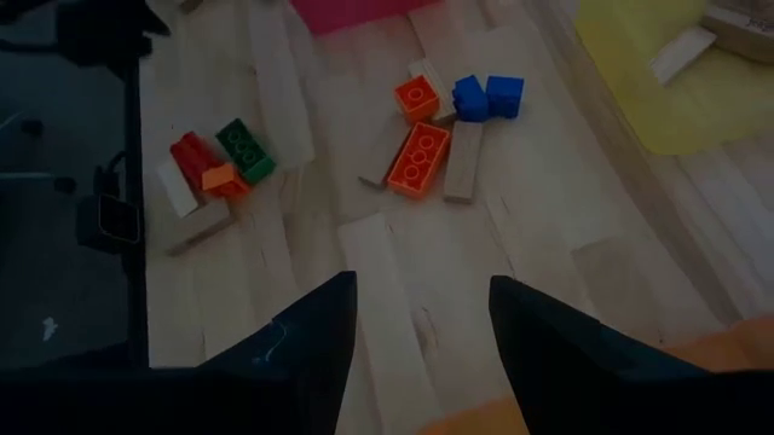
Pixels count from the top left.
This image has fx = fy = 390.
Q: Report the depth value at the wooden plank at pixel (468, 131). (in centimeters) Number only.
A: 35.7
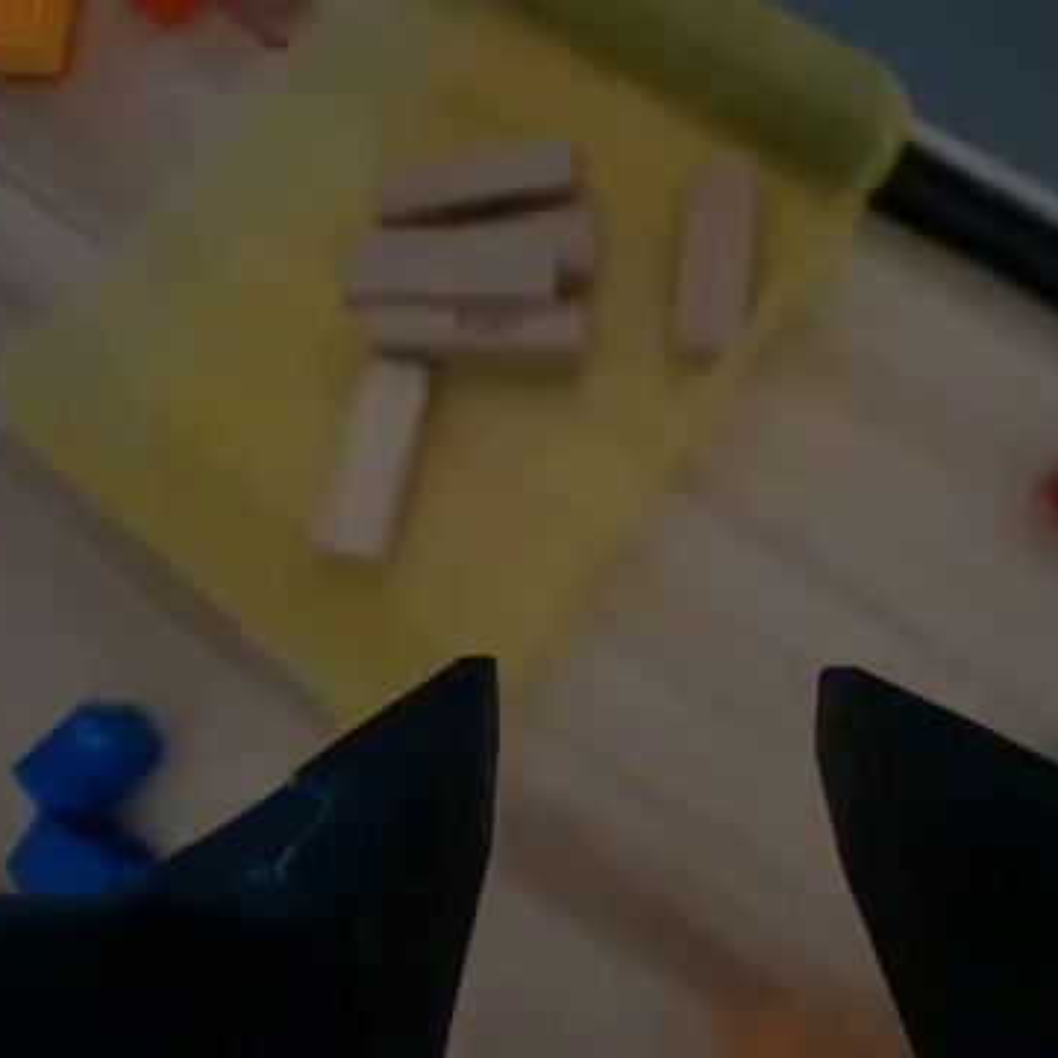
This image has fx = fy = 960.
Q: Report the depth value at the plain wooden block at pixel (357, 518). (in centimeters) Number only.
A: 33.0
